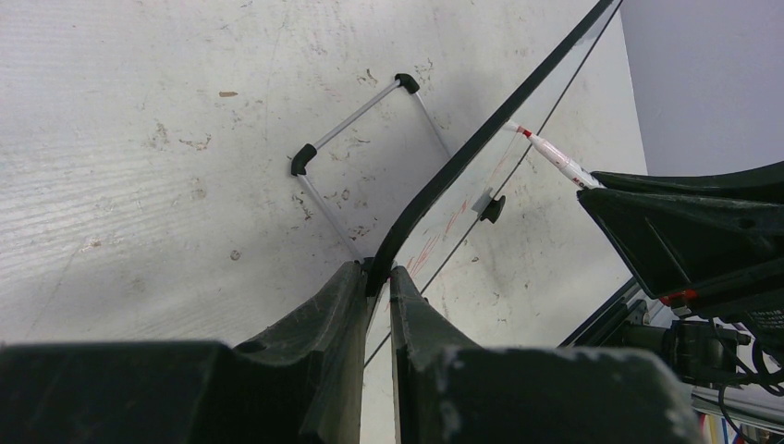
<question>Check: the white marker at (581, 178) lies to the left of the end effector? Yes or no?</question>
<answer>no</answer>
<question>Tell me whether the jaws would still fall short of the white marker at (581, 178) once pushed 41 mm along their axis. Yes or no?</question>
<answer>yes</answer>
